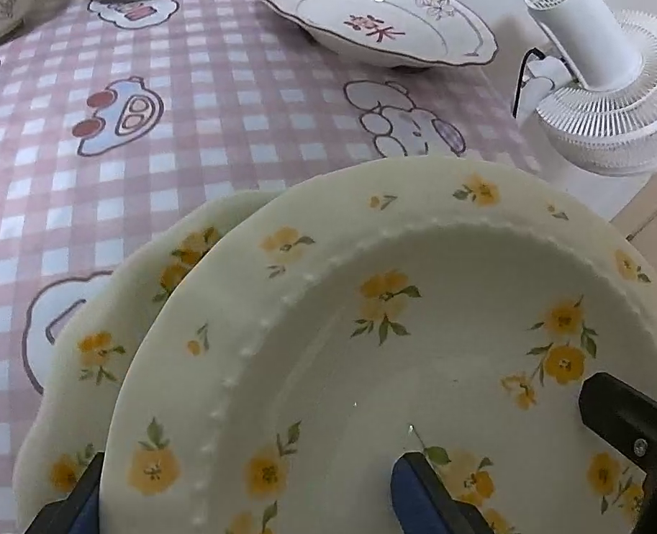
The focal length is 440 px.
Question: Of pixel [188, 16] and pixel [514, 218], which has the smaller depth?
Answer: Pixel [514, 218].

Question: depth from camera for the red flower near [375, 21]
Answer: Around 31 centimeters.

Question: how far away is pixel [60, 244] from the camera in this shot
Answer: Around 16 centimeters.

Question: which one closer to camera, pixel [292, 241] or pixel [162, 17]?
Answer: Pixel [292, 241].

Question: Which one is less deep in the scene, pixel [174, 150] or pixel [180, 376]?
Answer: Pixel [180, 376].

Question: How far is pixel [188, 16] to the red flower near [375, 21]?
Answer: Around 14 centimeters.

